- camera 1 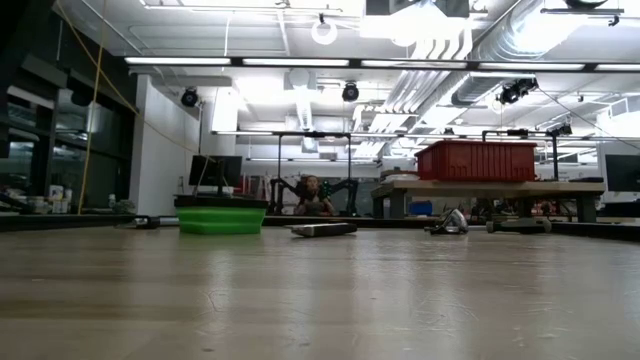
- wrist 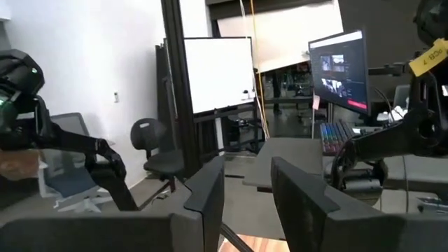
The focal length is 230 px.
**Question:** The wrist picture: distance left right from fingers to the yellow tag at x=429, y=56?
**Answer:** Right: 16.9 centimeters.

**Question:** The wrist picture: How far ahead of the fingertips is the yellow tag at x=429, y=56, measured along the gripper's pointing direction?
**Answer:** Roughly 11.4 centimeters.

